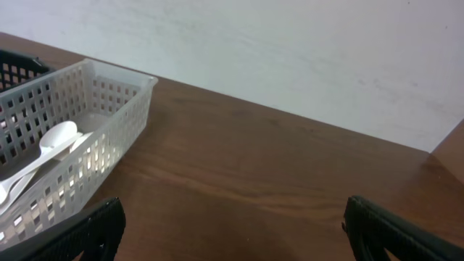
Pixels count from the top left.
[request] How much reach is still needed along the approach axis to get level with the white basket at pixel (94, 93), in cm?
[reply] 29.8 cm
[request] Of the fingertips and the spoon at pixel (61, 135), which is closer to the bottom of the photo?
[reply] the fingertips
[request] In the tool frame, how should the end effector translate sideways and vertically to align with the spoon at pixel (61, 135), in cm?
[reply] left 22.8 cm / down 6.6 cm
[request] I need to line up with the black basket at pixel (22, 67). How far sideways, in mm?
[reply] left 298 mm
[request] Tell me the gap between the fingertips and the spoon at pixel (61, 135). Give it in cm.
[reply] 31.6 cm
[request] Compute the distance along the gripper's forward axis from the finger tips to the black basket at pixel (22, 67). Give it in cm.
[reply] 26.4 cm
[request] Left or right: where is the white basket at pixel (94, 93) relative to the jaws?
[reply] left
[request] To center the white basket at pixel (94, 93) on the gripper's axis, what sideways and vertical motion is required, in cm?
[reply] left 22.3 cm / down 3.5 cm
